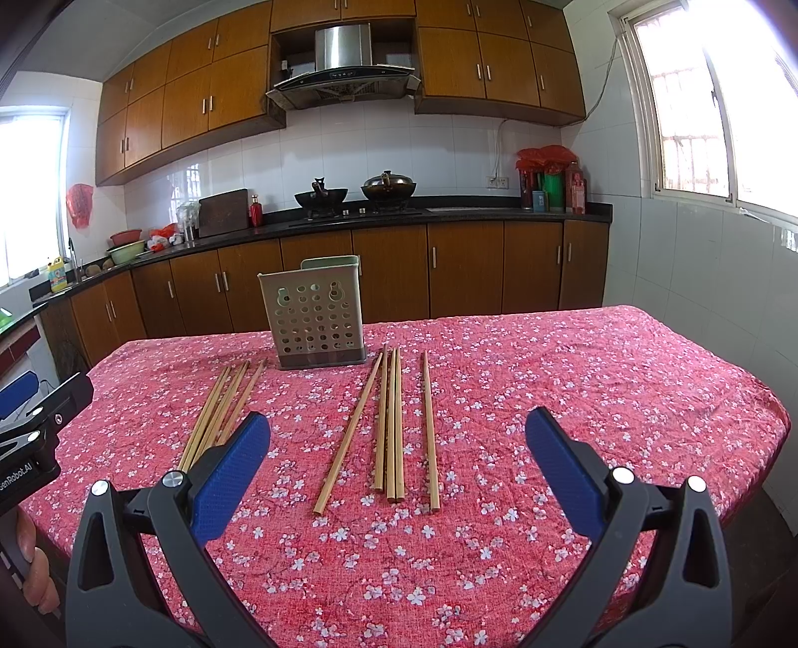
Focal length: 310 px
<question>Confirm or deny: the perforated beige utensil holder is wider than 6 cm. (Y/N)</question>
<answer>Y</answer>
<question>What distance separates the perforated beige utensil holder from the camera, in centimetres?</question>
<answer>38.6 cm</answer>
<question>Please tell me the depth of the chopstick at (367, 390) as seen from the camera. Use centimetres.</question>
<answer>35.6 cm</answer>
